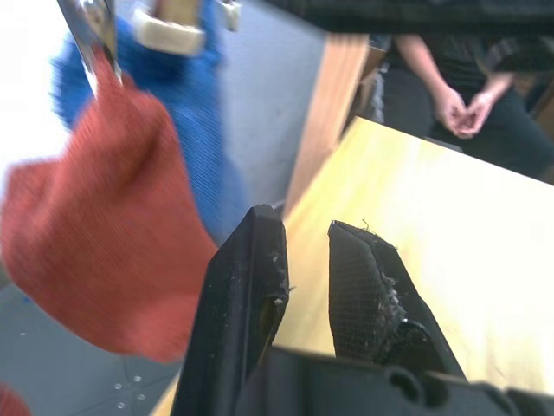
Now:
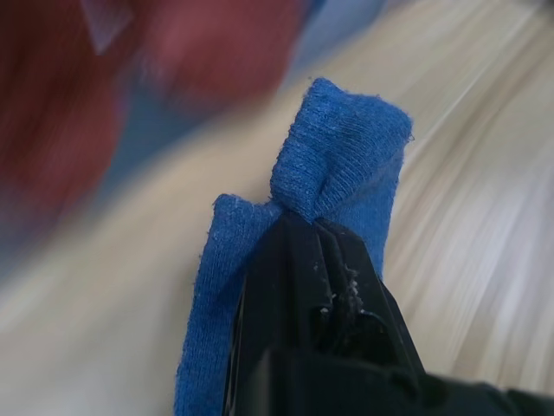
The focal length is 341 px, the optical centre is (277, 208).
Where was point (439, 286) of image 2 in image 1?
out of view
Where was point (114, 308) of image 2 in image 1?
out of view
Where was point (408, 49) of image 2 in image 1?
hidden
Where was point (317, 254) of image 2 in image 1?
on the gripper
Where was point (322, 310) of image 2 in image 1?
on the gripper
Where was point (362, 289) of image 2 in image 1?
on the gripper
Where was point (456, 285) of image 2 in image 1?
out of view
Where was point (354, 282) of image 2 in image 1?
on the gripper
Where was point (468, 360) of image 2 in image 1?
out of view
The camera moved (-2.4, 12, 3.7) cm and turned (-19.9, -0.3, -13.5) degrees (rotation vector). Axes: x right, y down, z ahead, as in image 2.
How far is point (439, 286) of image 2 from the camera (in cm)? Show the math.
Same point in image 1: out of view, so can't triangulate
Depth by eye: about 15.9 cm
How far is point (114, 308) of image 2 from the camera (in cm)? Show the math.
Same point in image 1: out of view, so can't triangulate
Depth by eye: about 14.3 cm
